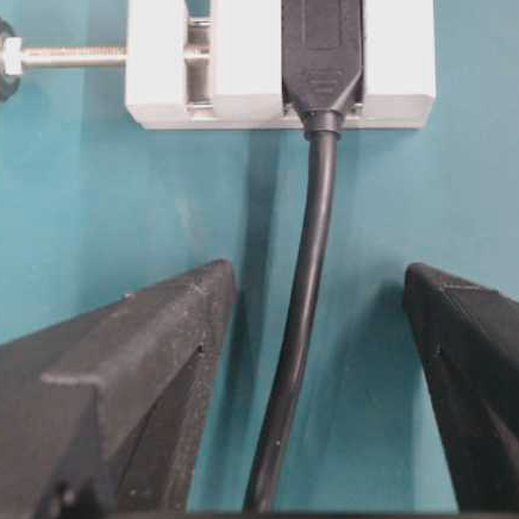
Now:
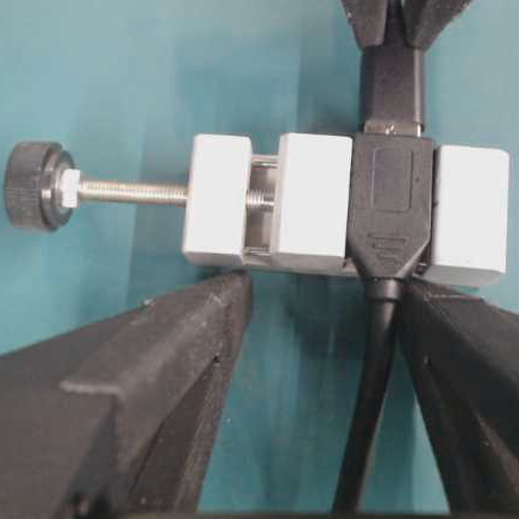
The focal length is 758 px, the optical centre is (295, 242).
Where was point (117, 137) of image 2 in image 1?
[58, 10]
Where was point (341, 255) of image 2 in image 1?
[277, 93]
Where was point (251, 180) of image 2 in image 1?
[189, 37]
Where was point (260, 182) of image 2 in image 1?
[198, 40]
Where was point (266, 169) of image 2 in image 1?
[204, 29]
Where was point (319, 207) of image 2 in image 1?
[253, 51]
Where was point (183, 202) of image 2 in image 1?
[123, 61]
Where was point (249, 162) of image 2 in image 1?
[184, 18]
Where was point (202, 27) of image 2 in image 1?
out of view
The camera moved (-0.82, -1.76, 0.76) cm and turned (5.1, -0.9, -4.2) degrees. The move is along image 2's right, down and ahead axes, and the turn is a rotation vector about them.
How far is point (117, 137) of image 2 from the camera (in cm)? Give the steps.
Same point in image 1: (58, 10)
Lens distortion: small
With the camera's turn undone = (58, 10) rotated by (-5.1, 0.9, 4.2) degrees = (91, 67)
Disparity in y = 67 - 137 = -70 px
Pixels from centre = 67 - 242 = -175 px
Depth = (focal length * move down - pixels from centre * move ahead) / disparity = (758 * (-1.76) - (-175) * 0.76) / (-70) = (-1334.08 - (-133)) / (-70) = -1201.08 / (-70) = 17.2 cm
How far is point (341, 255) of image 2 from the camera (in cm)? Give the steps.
Same point in image 1: (277, 93)
Lens distortion: small
With the camera's turn undone = (277, 93) rotated by (-5.1, 0.9, 4.2) degrees = (297, 162)
Disparity in y = 162 - 255 = -93 px
Pixels from centre = 162 - 242 = -80 px
Depth = (focal length * move down - pixels from centre * move ahead) / disparity = (758 * (-1.76) - (-80) * 0.76) / (-93) = (-1334.08 - (-60.8)) / (-93) = -1273.28 / (-93) = 13.7 cm
